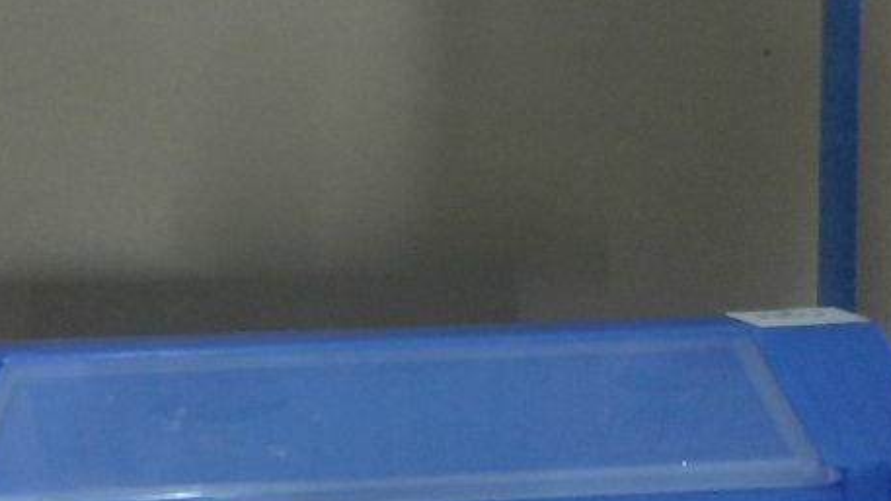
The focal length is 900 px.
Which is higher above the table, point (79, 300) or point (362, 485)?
point (362, 485)
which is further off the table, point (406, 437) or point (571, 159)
point (406, 437)
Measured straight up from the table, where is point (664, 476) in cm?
7.2 centimetres
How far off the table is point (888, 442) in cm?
7.0 centimetres
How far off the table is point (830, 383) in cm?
6.1 centimetres
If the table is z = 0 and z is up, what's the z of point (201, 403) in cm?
5.9 centimetres
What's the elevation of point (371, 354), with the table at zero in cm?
5.2 centimetres
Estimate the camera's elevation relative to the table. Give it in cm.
22.7 centimetres
